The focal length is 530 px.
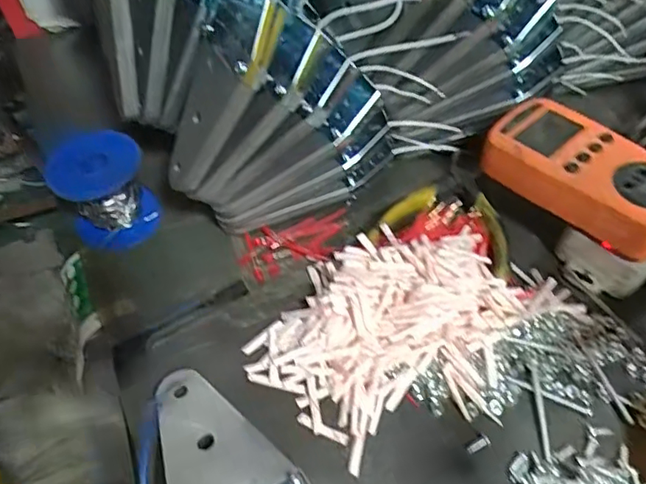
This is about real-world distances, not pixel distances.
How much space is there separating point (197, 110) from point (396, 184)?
0.165 metres

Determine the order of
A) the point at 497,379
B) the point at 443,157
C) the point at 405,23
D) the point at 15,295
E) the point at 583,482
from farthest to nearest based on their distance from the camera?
the point at 15,295, the point at 443,157, the point at 405,23, the point at 497,379, the point at 583,482

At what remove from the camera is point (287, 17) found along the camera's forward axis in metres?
0.294

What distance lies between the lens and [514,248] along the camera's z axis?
376 mm

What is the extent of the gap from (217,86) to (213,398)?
7.24 inches

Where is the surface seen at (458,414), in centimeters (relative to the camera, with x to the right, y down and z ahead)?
(7.9, 10.1, 31.2)

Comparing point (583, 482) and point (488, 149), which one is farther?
point (488, 149)

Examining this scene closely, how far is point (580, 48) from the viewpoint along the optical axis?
1.487 ft

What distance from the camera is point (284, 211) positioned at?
1.285 feet

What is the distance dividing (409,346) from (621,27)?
1.090 ft

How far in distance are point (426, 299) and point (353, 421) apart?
0.084 metres

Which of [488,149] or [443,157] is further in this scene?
[443,157]

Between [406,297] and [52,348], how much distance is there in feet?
3.431

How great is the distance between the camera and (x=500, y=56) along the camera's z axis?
15.05 inches

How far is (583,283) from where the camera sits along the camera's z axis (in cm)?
36.5

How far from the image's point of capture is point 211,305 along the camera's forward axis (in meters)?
0.359

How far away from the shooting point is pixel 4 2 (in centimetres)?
52.5

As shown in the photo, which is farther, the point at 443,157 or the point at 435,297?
the point at 443,157

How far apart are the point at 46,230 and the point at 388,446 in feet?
4.390

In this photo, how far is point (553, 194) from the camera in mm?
343

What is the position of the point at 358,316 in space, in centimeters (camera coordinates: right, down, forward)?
(2.2, 4.7, 33.3)

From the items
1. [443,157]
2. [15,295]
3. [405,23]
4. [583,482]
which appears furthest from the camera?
[15,295]

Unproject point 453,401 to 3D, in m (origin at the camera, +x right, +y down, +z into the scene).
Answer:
(0.077, 0.094, 0.316)
